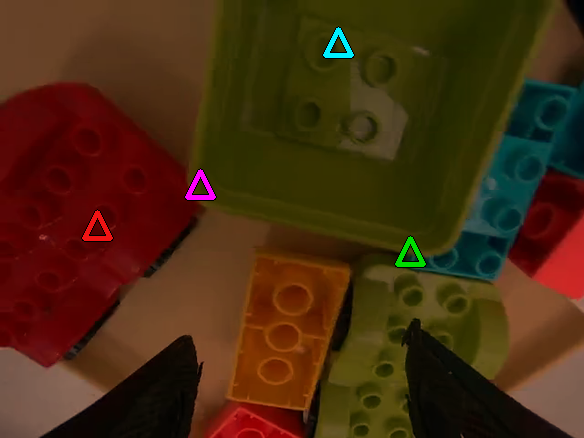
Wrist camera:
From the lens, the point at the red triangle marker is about 4.1 in away.
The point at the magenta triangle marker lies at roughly 3.2 in from the camera.
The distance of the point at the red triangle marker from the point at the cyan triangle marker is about 3.4 in.
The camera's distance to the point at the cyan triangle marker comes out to 3.8 in.
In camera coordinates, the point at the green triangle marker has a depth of 3.4 in.
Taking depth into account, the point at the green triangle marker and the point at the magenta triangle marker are 2.1 in apart.
